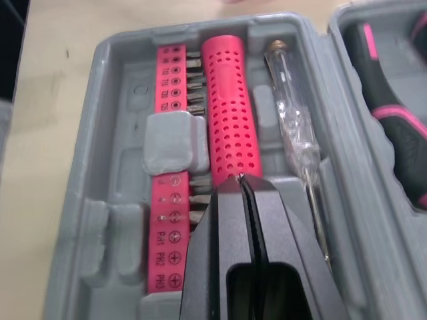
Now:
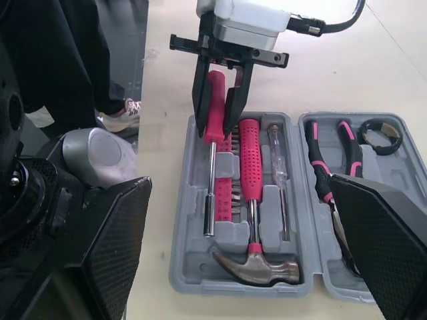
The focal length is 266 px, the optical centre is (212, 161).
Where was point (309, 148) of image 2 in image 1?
[362, 81]
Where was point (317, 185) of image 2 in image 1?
[398, 168]
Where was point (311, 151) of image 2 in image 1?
[368, 86]
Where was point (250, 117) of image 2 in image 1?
[223, 31]
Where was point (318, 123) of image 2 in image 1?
[372, 27]
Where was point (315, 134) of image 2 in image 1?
[372, 49]
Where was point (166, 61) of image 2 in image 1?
out of view
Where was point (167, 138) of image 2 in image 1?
[66, 99]
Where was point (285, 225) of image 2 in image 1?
[332, 285]
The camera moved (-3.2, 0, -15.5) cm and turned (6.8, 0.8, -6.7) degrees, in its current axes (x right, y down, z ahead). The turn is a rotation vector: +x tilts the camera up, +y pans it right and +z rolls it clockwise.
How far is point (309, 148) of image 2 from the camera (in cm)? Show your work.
Same point in image 1: (362, 81)
Lens distortion: small
With the camera's turn undone = (362, 81) rotated by (-6.8, -0.8, 6.7) degrees = (360, 132)
Disparity in x = 360 − 309 = 51 px
Pixels from centre = 360 − 212 = 148 px
Depth = (focal length × move right − pixels from centre × move ahead) / disparity = (266 × (-3.2) − 148 × (-15.5)) / 51 = (-851.2 − (-2294)) / 51 = 1442.8 / 51 = 28.3 cm
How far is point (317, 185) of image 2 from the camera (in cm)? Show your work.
Same point in image 1: (398, 168)
Lens distortion: small
With the camera's turn undone = (398, 168) rotated by (-6.8, -0.8, 6.7) degrees = (391, 221)
Disparity in x = 391 − 317 = 74 px
Pixels from centre = 391 − 212 = 179 px
Depth = (focal length × move right − pixels from centre × move ahead) / disparity = (266 × (-3.2) − 179 × (-15.5)) / 74 = (-851.2 − (-2774.5)) / 74 = 1923.3 / 74 = 26.0 cm
